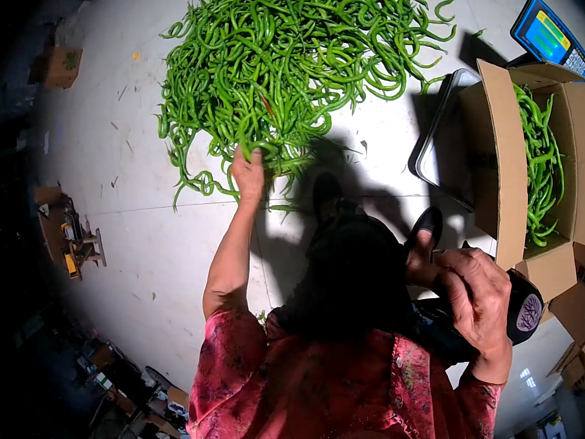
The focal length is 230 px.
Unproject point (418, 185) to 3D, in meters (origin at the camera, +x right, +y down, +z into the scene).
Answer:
(0.362, -0.099, 0.572)

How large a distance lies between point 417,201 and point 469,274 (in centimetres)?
50.0

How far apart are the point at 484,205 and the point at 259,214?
2.177 feet

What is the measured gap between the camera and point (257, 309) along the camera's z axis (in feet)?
2.687

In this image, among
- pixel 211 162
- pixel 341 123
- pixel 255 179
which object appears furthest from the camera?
pixel 211 162

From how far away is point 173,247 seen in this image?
0.878 metres

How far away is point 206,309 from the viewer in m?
0.366

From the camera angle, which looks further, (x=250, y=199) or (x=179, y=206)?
(x=179, y=206)

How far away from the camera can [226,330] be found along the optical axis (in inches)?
10.94

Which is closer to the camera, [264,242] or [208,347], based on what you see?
[208,347]

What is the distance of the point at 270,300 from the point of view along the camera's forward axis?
81.3cm

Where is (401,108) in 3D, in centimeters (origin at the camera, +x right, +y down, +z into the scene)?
(29.6, -31.3, 51.7)

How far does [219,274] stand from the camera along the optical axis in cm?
39.7

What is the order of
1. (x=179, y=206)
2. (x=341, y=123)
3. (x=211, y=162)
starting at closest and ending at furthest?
(x=341, y=123), (x=211, y=162), (x=179, y=206)

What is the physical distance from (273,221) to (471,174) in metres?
0.587

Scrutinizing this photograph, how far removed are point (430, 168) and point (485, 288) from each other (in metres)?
0.417

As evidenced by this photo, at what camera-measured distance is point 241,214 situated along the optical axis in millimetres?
441

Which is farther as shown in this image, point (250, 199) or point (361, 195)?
point (361, 195)

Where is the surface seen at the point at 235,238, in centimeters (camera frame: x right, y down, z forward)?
(-11.0, 3.7, 42.6)

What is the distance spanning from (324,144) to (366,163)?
0.416ft

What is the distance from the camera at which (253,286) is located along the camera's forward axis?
2.583 feet

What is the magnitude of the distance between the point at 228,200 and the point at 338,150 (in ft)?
1.276

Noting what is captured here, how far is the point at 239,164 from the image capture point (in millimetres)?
446
